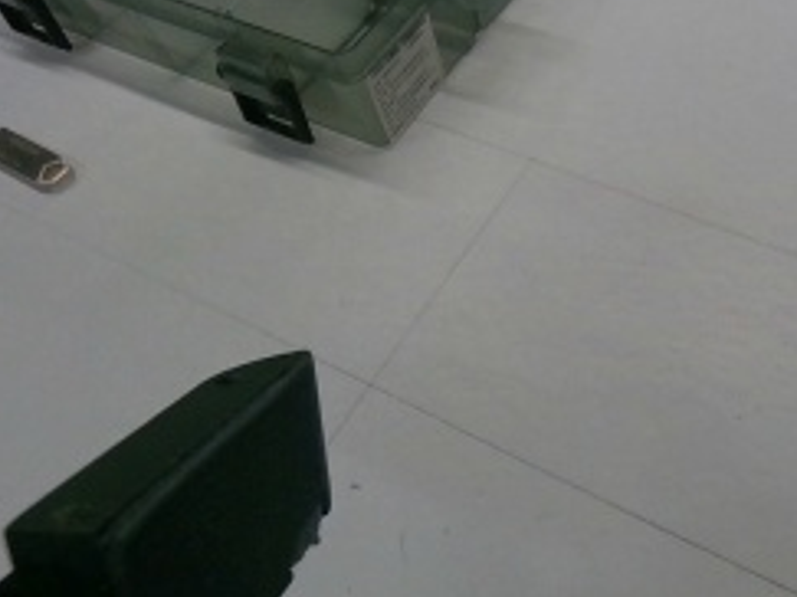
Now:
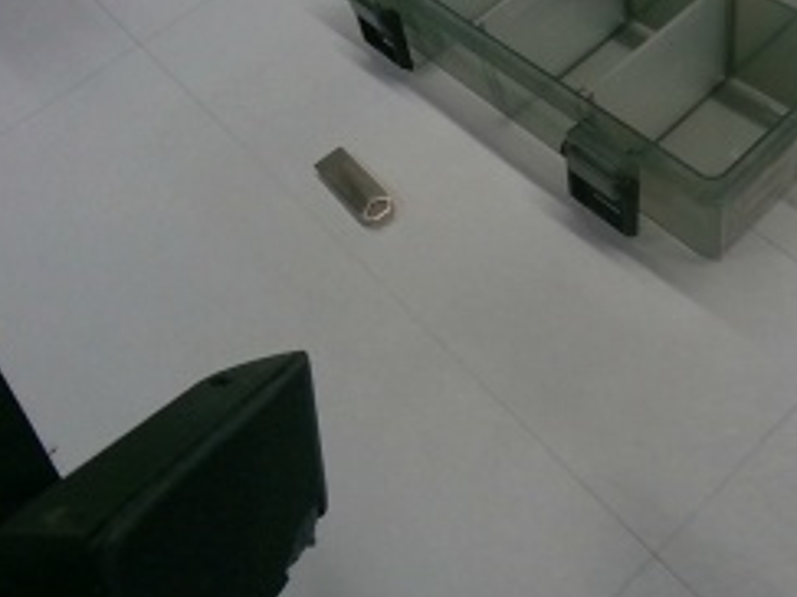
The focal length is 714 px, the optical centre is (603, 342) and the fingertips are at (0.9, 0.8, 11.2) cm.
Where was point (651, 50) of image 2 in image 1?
out of view
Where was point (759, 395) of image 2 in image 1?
[441, 240]
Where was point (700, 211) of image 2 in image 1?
[346, 92]
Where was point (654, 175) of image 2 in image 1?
[303, 72]
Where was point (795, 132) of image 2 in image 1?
[418, 16]
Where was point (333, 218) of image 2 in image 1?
[5, 192]
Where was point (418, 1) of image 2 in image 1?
out of view
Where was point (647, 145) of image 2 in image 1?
[289, 44]
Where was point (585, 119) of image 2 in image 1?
[231, 37]
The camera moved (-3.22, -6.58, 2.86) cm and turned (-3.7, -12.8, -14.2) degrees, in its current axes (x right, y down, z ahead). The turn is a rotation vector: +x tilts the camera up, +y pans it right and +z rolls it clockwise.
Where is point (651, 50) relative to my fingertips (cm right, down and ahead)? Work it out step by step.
In image 1: out of view, so can't triangulate
Estimated depth ≈ 20.4 cm
Right of the camera = (x - centre x) × depth / focal length = (651 - 603) × 20.4 / 714 = 1.4 cm
Down from the camera = (y - centre y) × depth / focal length = (50 - 342) × 20.4 / 714 = -8.3 cm
Offset = (right, down, depth) - fingertips = (1.4, -8.3, 20.4) - (0.9, 0.8, 11.2) = (0.5, -9.1, 9.2) cm
Between the fingers? no
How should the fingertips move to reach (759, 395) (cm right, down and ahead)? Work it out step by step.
In image 1: (441, 240)
Lens distortion: small
With the camera's turn undone = (441, 240) rotated by (3.7, 12.8, 14.2) degrees = (636, 178)
Parallax in y = 178 - 395 = -217 px
Pixels from centre = 178 - 342 = -164 px
Depth = (focal length × move down - pixels from centre × move ahead) / parallax = (714 × (-6.58) - (-164) × 2.86) / (-217) = (-4698.12 - (-469.04)) / (-217) = -4229.08 / (-217) = 19.5 cm
Right of the camera = (x - centre x) × depth / focal length = (759 - 603) × 19.5 / 714 = 4.3 cm
Down from the camera = (y - centre y) × depth / focal length = (395 - 342) × 19.5 / 714 = 1.4 cm
Offset = (right, down, depth) - fingertips = (4.3, 1.4, 19.5) - (0.9, 0.8, 11.2) = (3.4, 0.6, 8.3) cm
Between the fingers? no
